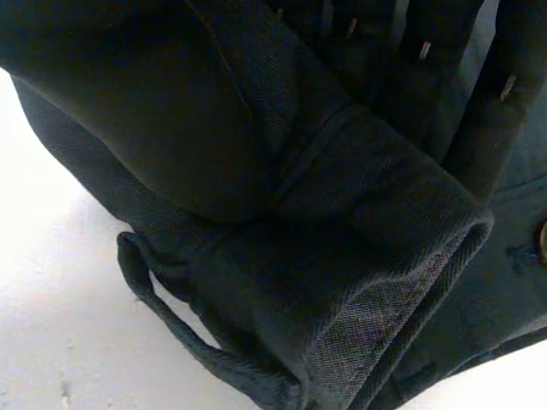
distance the surface at [18, 165] and the surface at [173, 370]
[A] 2.3 inches
[B] 4.3 inches
[C] 1.2 inches
[D] 0.7 inches
Answer: [A] 2.3 inches
i need the depth for the surface at [6, 159]
[A] 1.5 inches
[B] 2.6 inches
[C] 4.4 inches
[D] 0.9 inches
Answer: [C] 4.4 inches
Can you tell how far the surface at [183, 392] is from the camera?
[A] 1.8 inches
[B] 2.7 inches
[C] 4.1 inches
Answer: [C] 4.1 inches
Depth estimate for the surface at [173, 370], please.
[A] 2.3 inches
[B] 1.3 inches
[C] 4.1 inches
Answer: [C] 4.1 inches
Please verify whether the lens is less than 2 inches from the surface at [0, 165].
[A] No
[B] Yes
Answer: [A] No
From the camera, how far is the surface at [18, 165]?
[A] 4.4 inches
[B] 3.1 inches
Answer: [A] 4.4 inches
So how far away from us is the surface at [4, 322] in this picture?
[A] 4.1 inches
[B] 7.3 inches
Answer: [A] 4.1 inches
